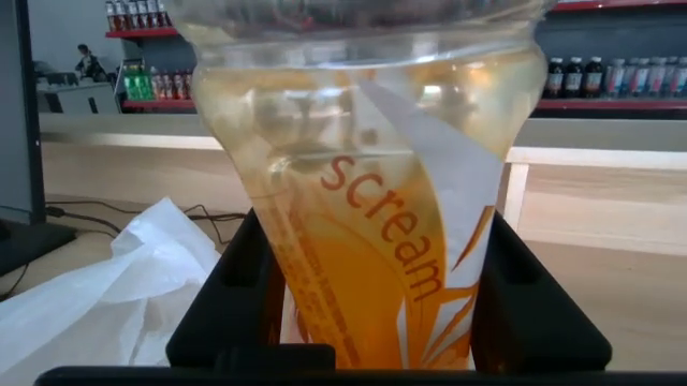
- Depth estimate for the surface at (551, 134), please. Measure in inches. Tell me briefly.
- The camera is separated from the surface at (551, 134) by 15.5 inches.
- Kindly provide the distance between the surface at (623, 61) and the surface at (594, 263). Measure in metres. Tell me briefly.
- As the crow flies, the surface at (623, 61) to the surface at (594, 263) is 1.670 metres.
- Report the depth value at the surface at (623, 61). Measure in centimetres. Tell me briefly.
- The surface at (623, 61) is at a depth of 161.0 centimetres.
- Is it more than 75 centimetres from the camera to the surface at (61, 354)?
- Nope
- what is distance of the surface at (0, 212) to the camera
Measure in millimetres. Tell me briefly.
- The distance between the lens and the surface at (0, 212) is 424 millimetres.
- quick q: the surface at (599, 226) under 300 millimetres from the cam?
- Nope
